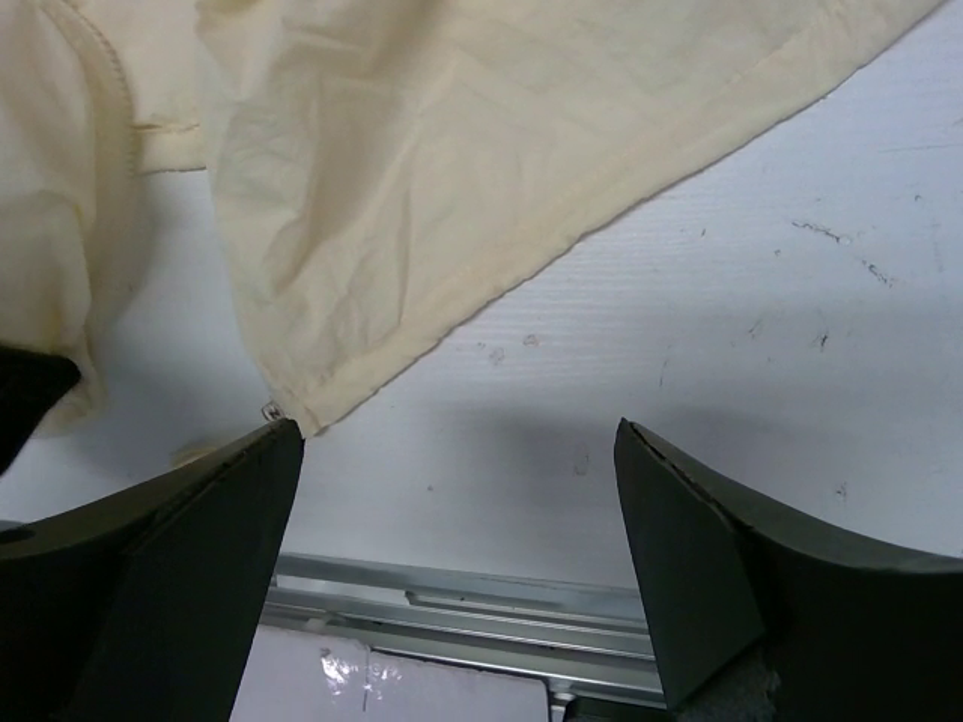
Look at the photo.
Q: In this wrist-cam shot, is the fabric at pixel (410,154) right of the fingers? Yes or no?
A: No.
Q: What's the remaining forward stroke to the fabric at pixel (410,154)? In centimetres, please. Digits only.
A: 11.7
